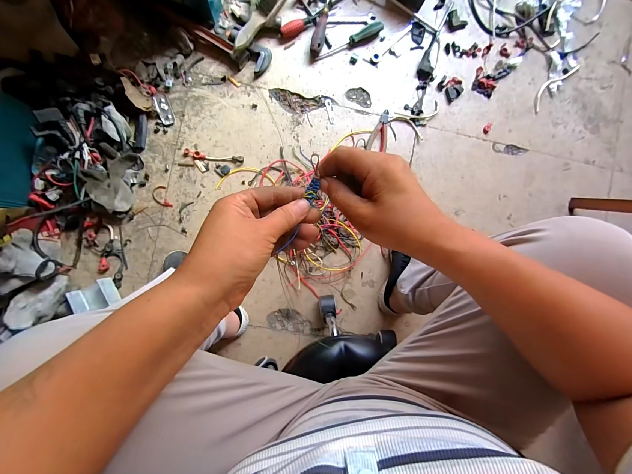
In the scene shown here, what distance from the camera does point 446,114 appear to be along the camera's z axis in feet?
2.366

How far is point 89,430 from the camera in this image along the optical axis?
0.166 meters

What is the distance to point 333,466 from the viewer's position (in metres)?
0.181

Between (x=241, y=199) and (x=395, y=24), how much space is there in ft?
2.551

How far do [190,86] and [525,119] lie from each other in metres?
0.901

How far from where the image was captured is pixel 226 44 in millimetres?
658

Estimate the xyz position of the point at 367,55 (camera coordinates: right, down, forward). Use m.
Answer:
(0.137, -0.482, 0.703)

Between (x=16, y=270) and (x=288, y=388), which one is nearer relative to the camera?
(x=288, y=388)

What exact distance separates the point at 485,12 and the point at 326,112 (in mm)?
531

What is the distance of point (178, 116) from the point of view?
2.156 ft

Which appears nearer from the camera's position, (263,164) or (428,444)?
(428,444)

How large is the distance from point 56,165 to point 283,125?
50.5cm

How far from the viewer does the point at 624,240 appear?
0.263 m

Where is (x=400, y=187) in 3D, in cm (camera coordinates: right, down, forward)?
(6.8, -4.0, 21.5)

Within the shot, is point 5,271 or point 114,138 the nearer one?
point 5,271

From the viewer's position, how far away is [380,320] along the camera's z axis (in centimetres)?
69.0

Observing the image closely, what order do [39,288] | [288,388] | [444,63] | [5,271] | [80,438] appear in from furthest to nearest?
1. [444,63]
2. [39,288]
3. [5,271]
4. [288,388]
5. [80,438]

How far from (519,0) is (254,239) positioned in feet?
3.414

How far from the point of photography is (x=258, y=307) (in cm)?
66.6

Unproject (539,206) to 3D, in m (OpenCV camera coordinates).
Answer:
(0.622, -0.084, 0.739)

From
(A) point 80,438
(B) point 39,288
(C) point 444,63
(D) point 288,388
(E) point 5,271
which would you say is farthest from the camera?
(C) point 444,63

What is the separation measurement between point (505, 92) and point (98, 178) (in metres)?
1.047

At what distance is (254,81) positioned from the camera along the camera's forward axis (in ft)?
2.215
